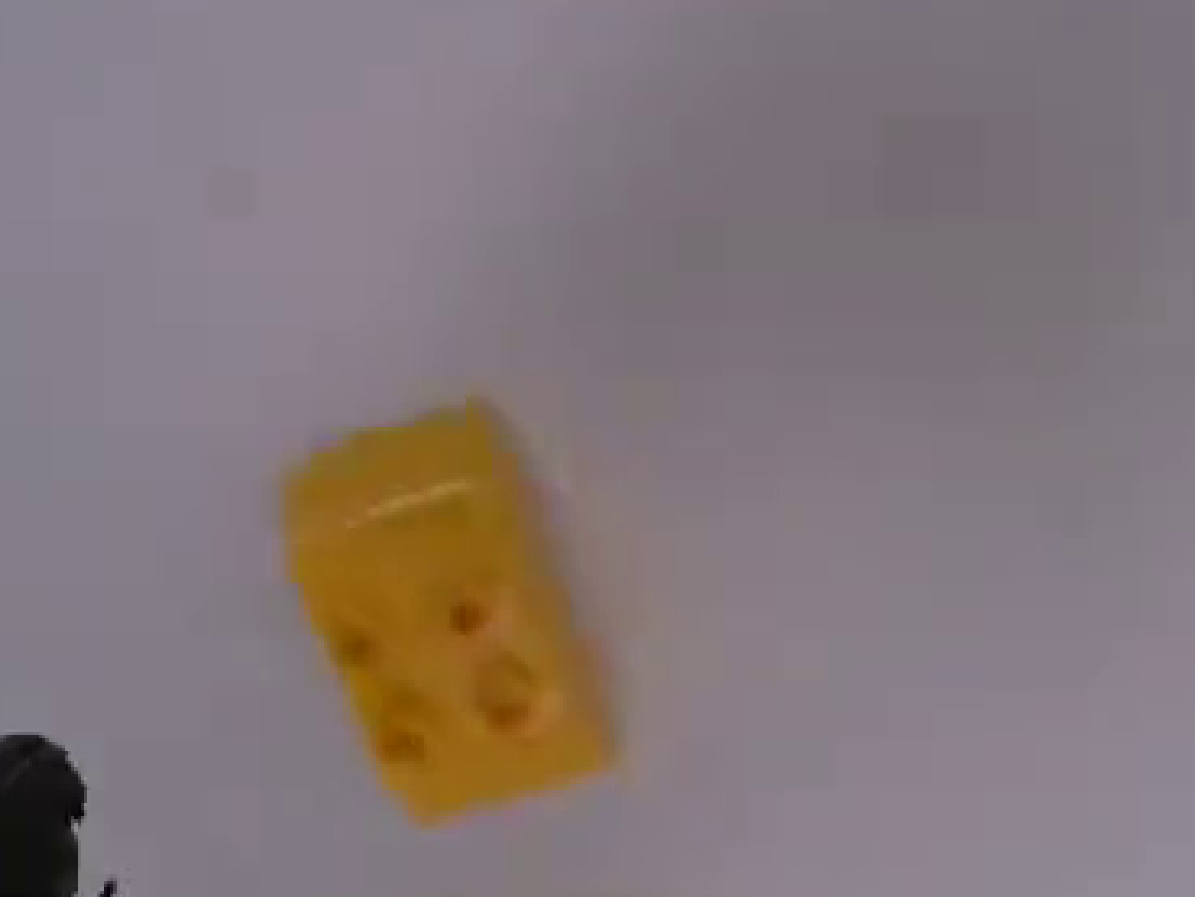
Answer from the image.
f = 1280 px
What does the gripped yellow block @ column 425, row 581 measure across?
Answer: Roughly 32 mm
How long is the gripped yellow block @ column 425, row 581 in actual size?
Answer: Roughly 56 mm
Please tell me the depth of the gripped yellow block @ column 425, row 581 as seen from the camera.
Answer: Roughly 172 mm
